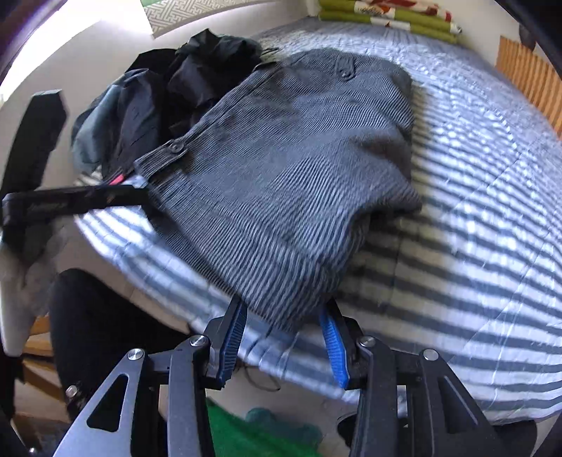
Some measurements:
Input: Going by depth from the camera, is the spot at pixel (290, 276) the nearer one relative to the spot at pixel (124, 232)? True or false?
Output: true
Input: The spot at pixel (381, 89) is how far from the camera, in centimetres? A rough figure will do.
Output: 17
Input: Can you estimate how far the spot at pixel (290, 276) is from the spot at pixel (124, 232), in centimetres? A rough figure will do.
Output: 22
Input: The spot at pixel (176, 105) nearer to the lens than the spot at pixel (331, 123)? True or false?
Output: false
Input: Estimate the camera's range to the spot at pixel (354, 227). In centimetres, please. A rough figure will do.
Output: 11
